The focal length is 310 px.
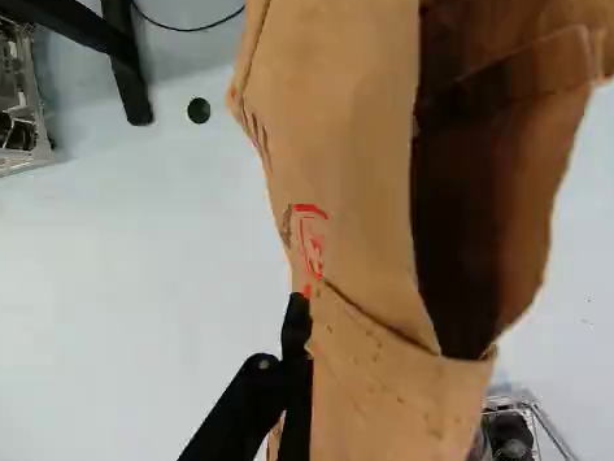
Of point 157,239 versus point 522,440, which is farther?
point 157,239

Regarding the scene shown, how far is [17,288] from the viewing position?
119.4 cm

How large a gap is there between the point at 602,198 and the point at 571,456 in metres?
0.63

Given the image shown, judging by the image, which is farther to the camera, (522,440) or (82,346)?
(82,346)

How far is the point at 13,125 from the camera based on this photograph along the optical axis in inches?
36.89

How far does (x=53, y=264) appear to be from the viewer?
1.14m

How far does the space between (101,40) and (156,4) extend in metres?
0.23

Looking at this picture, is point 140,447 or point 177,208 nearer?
point 177,208

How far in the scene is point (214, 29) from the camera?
3.060 ft

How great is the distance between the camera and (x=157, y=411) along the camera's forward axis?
3.668 feet

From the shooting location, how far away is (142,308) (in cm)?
108.3

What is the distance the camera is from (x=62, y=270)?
1.14 metres

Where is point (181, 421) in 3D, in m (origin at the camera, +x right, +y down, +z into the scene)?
(-0.427, 0.654, 1.101)

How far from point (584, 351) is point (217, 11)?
144.0cm

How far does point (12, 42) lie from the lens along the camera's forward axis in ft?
3.16

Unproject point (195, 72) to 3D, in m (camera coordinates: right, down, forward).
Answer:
(-0.328, -0.470, 0.958)

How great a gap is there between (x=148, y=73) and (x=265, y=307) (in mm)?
798
